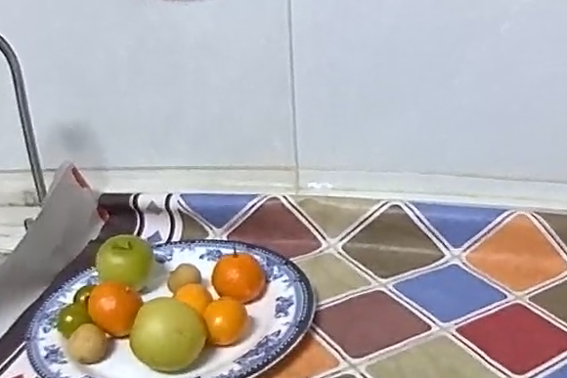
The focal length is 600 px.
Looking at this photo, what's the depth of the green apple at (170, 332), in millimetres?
Roughly 368 millimetres
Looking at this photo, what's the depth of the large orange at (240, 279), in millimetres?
Roughly 448 millimetres
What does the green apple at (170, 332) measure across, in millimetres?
Roughly 48 millimetres
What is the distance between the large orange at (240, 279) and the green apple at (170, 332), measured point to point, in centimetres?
Roughly 9.2 centimetres
